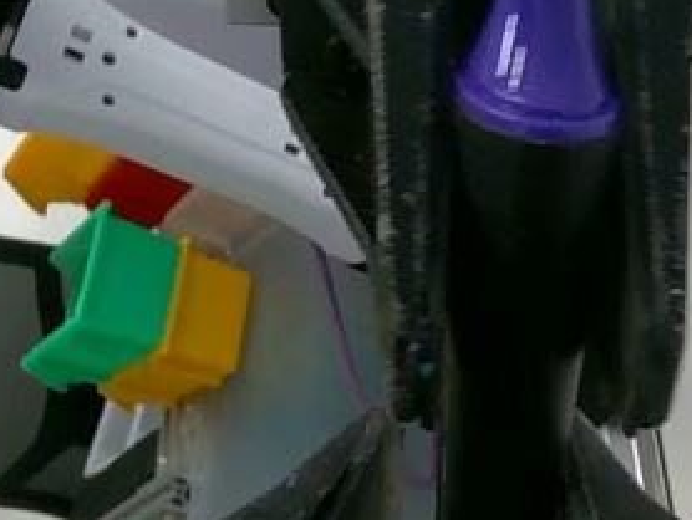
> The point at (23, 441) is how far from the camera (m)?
Its depth is about 1.532 metres.
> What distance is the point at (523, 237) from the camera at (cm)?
9.3 centimetres, roughly.
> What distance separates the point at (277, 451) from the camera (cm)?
82.9 centimetres.
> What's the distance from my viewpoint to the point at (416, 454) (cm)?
About 66.8 centimetres.
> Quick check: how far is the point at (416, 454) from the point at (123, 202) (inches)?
approx 18.4 inches
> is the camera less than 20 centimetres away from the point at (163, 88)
No.
